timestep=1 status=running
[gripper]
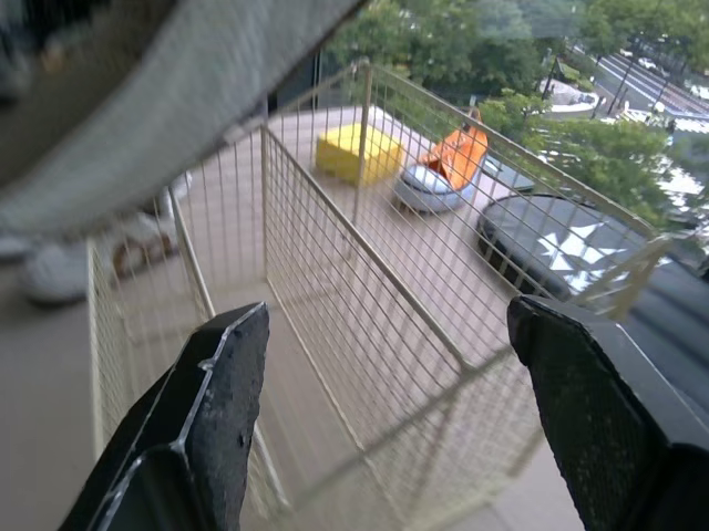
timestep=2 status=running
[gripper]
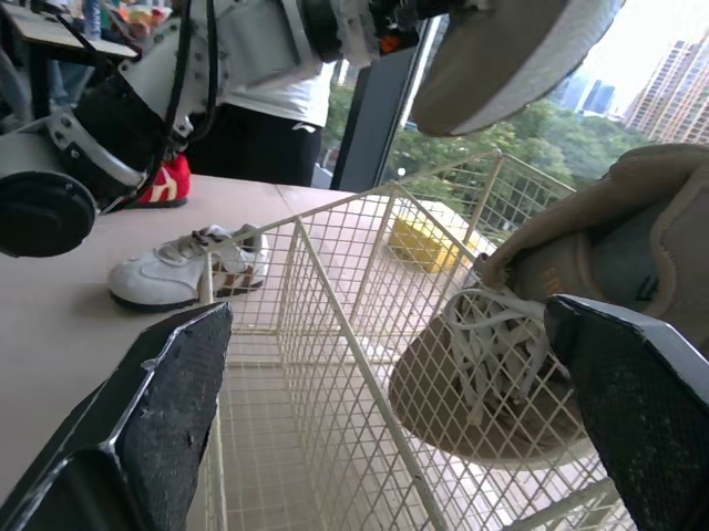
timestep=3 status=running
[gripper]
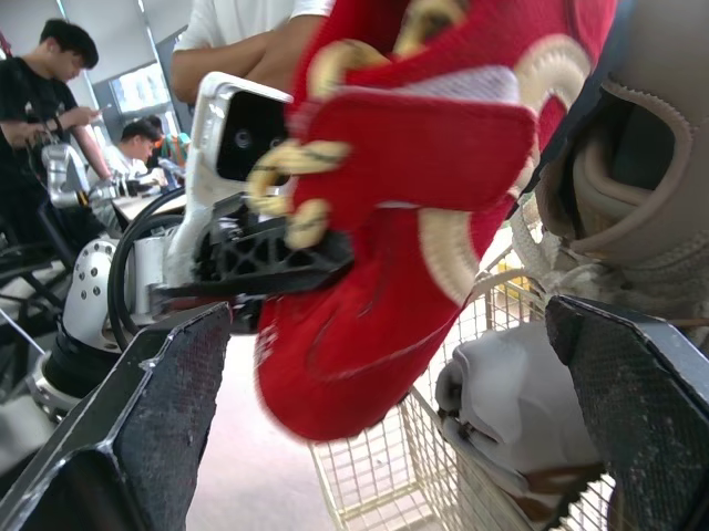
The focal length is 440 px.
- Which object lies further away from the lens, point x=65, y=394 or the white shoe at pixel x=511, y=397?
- point x=65, y=394
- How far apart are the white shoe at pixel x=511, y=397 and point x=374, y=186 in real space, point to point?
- around 109 millimetres
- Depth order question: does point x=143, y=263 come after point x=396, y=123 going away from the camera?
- yes
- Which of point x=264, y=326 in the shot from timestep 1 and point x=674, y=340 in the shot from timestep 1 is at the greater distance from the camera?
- point x=674, y=340 in the shot from timestep 1
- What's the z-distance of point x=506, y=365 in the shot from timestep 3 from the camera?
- around 163 millimetres
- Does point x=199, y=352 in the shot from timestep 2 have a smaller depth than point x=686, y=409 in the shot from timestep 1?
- no
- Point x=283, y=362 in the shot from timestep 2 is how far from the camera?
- around 388 millimetres
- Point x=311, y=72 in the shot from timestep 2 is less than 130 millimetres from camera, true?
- no
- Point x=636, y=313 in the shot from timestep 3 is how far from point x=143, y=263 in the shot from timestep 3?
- around 231 millimetres
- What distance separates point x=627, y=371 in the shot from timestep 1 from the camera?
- around 65 millimetres
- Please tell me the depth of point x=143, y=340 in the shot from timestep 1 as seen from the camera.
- around 358 millimetres
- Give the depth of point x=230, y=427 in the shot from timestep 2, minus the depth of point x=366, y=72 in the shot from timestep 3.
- 239 millimetres
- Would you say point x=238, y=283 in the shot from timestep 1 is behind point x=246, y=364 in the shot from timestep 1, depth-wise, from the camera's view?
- yes
